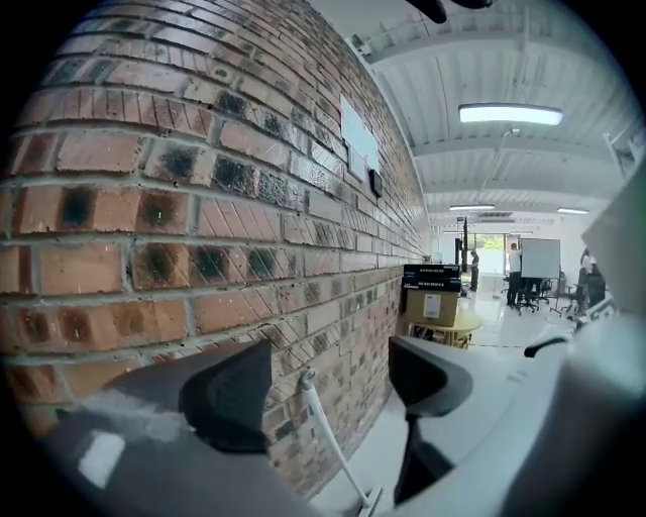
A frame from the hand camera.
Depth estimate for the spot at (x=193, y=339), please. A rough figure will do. around 13 centimetres
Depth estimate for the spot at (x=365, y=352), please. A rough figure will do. around 53 centimetres
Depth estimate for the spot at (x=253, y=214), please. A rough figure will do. around 20 centimetres
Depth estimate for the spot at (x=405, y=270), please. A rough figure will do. around 98 centimetres
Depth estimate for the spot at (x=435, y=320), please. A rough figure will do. around 82 centimetres
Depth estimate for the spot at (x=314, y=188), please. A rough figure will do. around 29 centimetres
